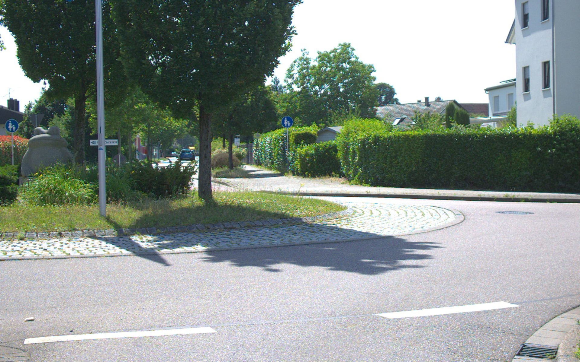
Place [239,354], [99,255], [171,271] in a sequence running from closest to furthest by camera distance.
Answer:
[239,354]
[171,271]
[99,255]

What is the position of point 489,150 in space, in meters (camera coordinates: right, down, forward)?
(6.82, -0.90, 35.03)

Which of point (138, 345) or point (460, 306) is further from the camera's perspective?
point (460, 306)

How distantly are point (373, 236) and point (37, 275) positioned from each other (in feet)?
19.9

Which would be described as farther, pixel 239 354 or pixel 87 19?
pixel 87 19

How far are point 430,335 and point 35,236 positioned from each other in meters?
8.52

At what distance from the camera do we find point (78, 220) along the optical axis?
658 inches

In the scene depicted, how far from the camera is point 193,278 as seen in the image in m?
11.7

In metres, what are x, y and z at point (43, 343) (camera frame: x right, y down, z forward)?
(-1.94, 1.32, 8.23)

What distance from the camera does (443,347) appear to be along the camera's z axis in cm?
820

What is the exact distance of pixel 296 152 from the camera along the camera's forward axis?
51.4 metres

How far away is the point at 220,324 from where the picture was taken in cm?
909

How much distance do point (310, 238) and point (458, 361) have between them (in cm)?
802

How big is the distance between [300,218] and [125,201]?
141 inches

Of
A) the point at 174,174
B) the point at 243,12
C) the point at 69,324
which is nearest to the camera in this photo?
the point at 69,324

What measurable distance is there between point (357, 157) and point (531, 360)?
36299 millimetres

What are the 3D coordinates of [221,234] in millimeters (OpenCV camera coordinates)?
(-1029, 878, 15960)

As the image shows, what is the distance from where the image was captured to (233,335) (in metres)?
8.54

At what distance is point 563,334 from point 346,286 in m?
2.89

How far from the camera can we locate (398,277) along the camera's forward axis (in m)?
11.9

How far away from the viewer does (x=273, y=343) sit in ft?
27.3

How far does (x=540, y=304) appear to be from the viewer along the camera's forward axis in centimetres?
1024

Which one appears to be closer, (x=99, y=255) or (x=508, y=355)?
(x=508, y=355)
